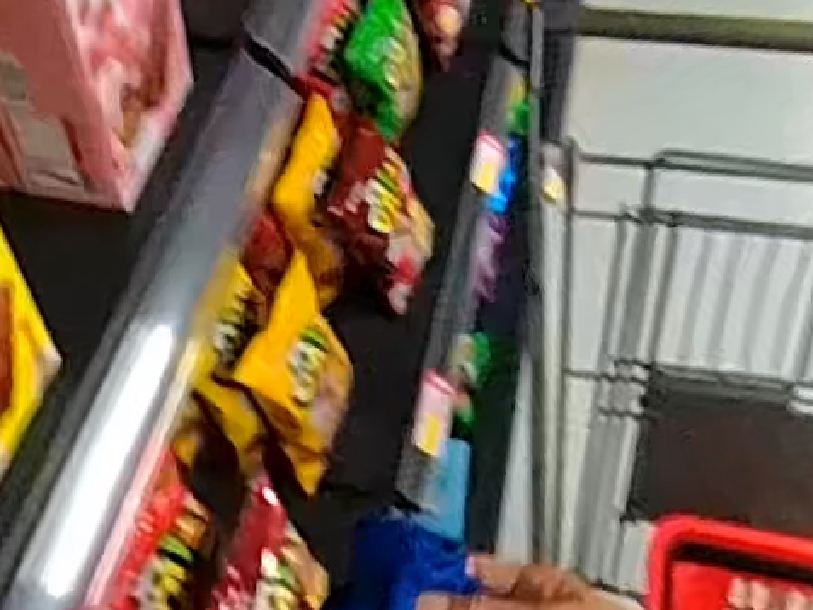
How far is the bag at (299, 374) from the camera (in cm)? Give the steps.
Opposite edges: (295, 253), (312, 494)
Physical size ≈ 24.6 cm
Size in the image = √((312 - 295)² + (494 - 253)²) = 242 px
Focal length ≈ 1060 px
Depth = focal length × physical size / size in the image = 1060 × 24.6 / 242 = 107.8 cm
